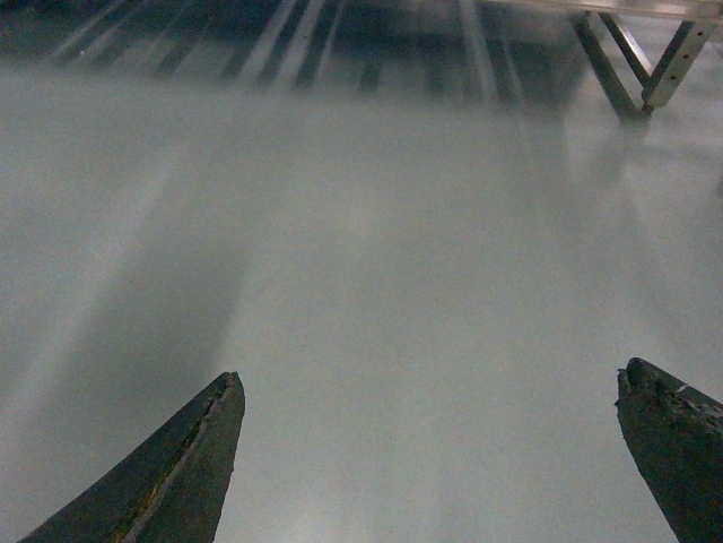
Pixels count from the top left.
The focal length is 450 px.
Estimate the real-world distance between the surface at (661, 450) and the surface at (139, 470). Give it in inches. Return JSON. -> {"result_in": 3.6}
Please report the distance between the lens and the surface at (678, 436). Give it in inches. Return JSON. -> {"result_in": 3.1}
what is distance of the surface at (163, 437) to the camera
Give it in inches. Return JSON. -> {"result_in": 3.0}
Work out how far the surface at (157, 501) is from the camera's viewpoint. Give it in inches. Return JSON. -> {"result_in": 2.6}
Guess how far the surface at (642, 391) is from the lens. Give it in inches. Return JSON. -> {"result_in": 3.5}
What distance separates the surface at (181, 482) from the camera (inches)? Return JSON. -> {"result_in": 2.8}
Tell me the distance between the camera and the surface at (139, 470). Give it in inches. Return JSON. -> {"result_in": 2.7}
